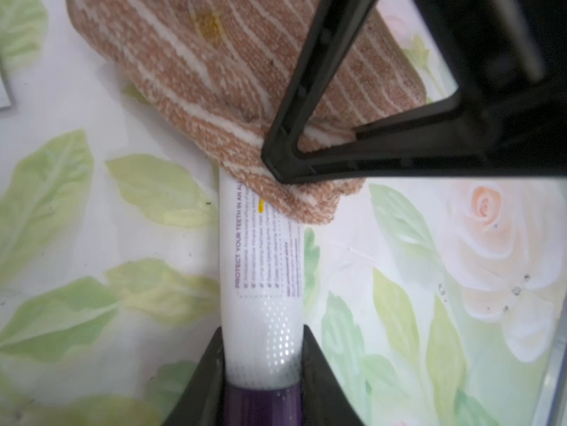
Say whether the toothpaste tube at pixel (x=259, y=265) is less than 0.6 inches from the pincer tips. No.
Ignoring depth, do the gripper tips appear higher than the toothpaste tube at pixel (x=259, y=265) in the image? No.
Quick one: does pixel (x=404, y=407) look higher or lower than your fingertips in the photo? Lower.
